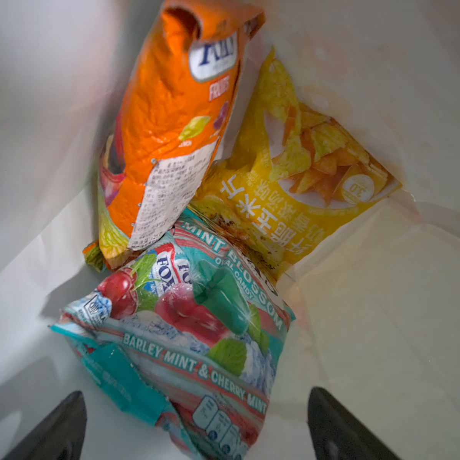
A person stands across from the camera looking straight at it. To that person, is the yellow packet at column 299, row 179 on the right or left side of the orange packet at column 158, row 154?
left

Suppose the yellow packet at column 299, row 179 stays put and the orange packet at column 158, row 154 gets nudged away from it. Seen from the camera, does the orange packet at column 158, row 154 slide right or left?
left

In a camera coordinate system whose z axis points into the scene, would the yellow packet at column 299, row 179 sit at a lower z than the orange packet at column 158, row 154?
no

